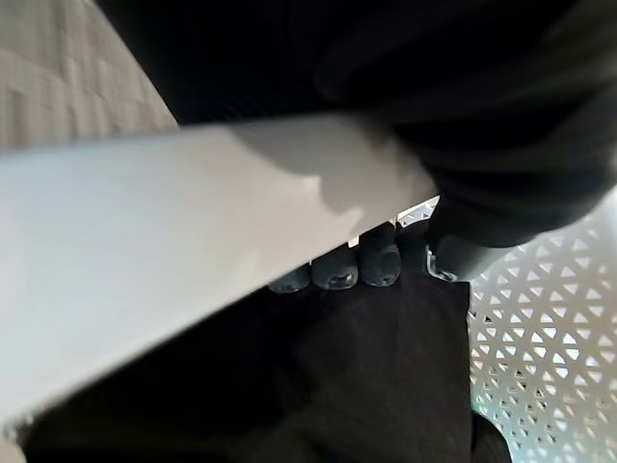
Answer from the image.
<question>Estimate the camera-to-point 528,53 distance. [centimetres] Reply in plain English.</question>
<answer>It's about 4.2 centimeters away.</answer>
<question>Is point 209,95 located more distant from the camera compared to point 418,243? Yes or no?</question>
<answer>no</answer>
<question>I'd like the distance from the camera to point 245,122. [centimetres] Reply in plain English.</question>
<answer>It's roughly 6.7 centimeters from the lens.</answer>
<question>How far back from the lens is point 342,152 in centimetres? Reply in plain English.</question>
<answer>It's 7.9 centimeters away.</answer>
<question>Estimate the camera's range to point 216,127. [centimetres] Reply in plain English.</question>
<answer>About 6.4 centimeters from the camera.</answer>
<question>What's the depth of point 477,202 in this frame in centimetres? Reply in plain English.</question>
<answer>Depth: 7.6 centimeters.</answer>
